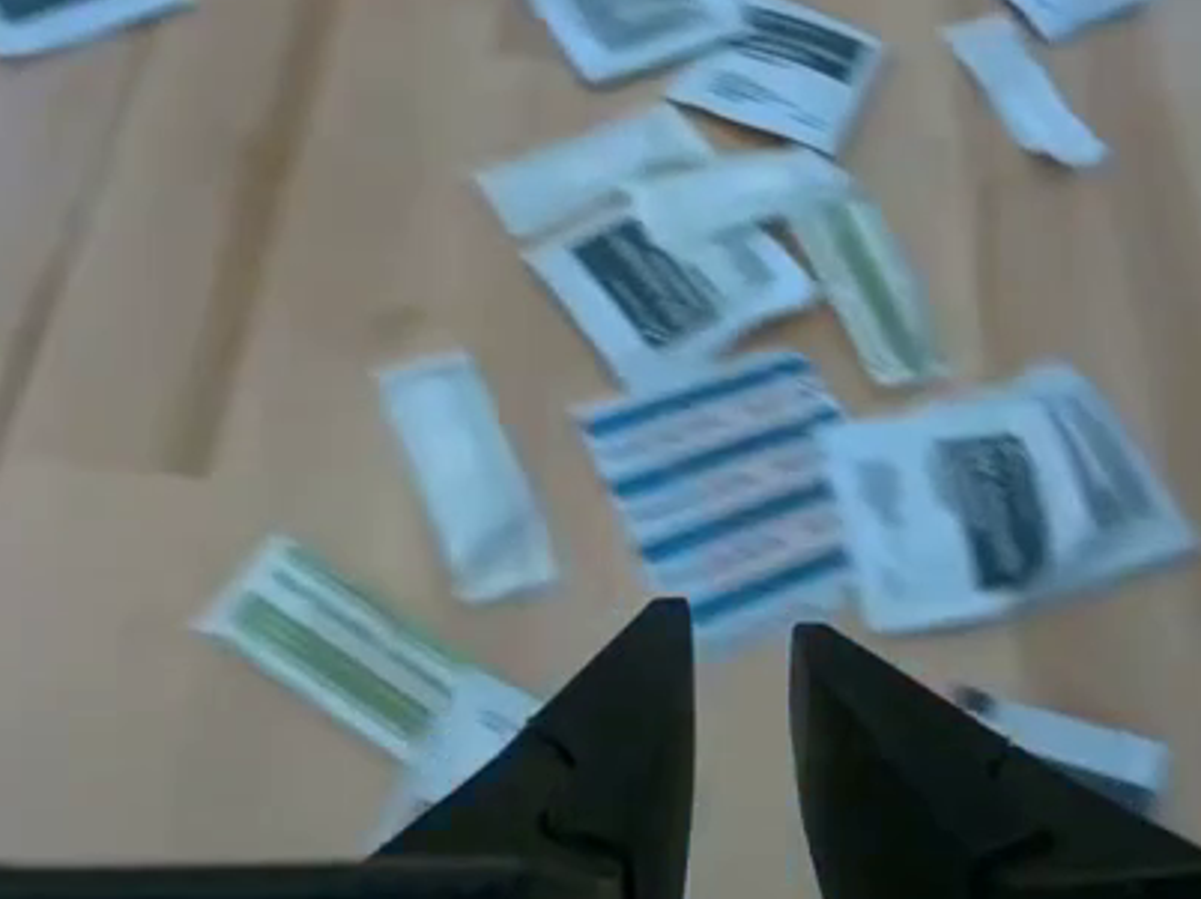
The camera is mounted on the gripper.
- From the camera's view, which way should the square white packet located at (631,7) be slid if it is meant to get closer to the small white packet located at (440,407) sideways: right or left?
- left
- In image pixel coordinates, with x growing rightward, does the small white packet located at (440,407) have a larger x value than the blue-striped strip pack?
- no
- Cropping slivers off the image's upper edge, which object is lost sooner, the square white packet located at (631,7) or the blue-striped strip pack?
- the square white packet
